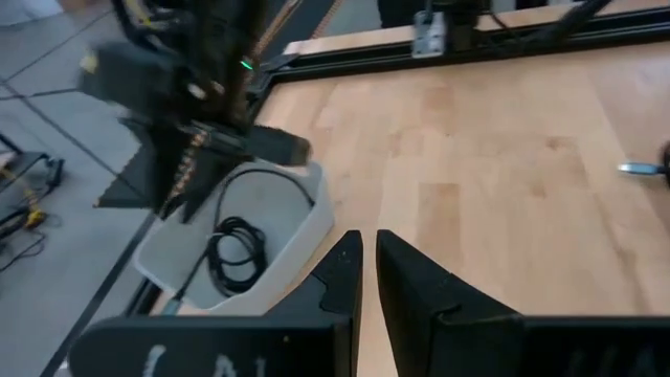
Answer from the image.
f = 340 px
What's the vertical misalignment between the gripper heading and the black coil located at <235, 251>, seen in the wrist cam? Report lengths in centimeters. Reply in plain English.
Answer:
You need 16.0cm down.
Is the black coil located at <235, 251> further left than the gripper is?
Answer:
yes
The black coil located at <235, 251> — depth? Report lengths in centimeters. Reply in plain English.
Answer:
Maybe 42.3cm.
